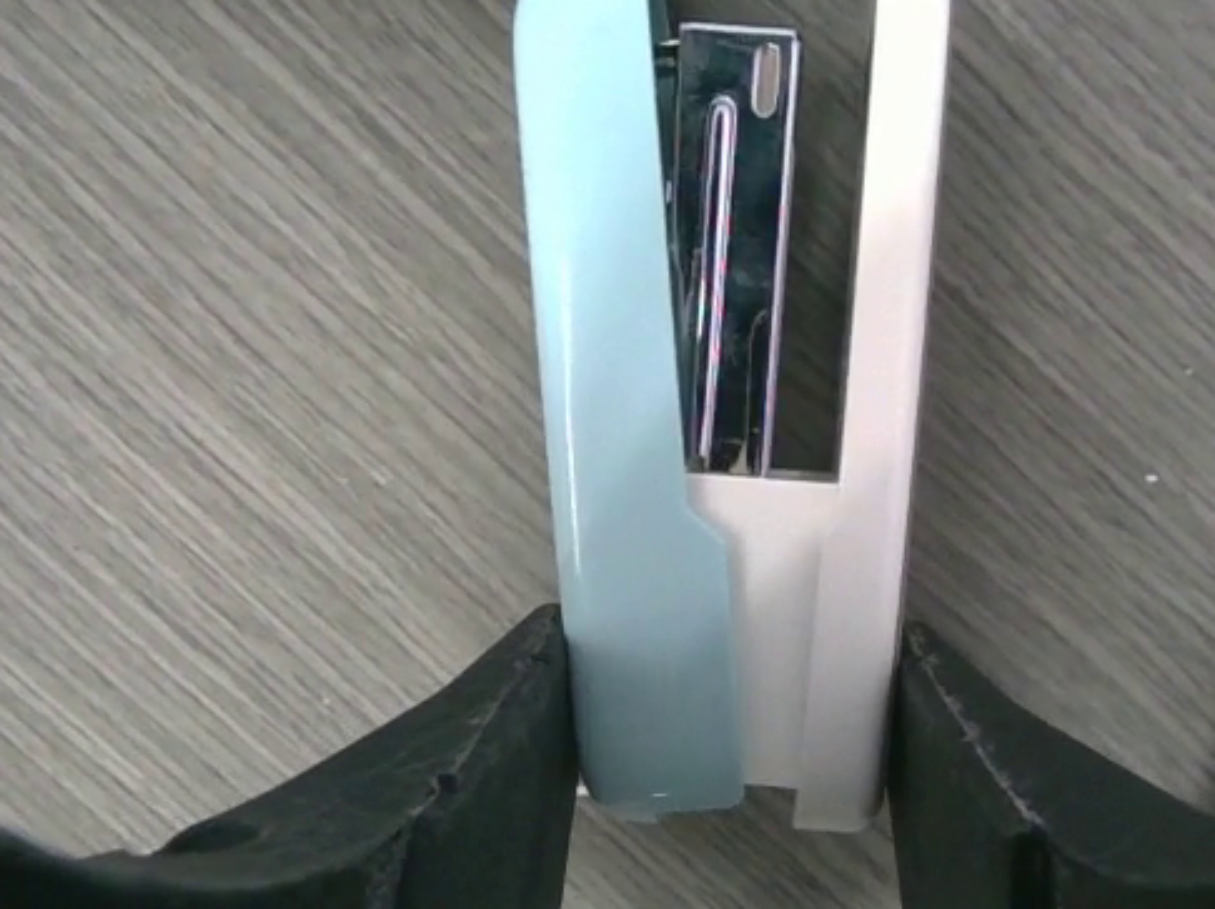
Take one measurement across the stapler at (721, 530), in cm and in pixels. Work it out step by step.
Real size ≈ 9.1 cm
Edge pixels: (716, 807), (731, 26)
Size in pixels = √((731 - 716)² + (807 - 26)²) = 781 px
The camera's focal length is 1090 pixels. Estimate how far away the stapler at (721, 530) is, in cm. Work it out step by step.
Distance from the camera = focal length · real size / size in pixels = 1090 · 9.1 / 781 = 12.7 cm
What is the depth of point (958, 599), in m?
0.15
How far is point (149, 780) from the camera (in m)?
0.16
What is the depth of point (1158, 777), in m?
0.15
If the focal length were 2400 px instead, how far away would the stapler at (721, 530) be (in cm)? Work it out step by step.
Distance from the camera = focal length · real size / size in pixels = 2400 · 9.1 / 781 = 28.0 cm
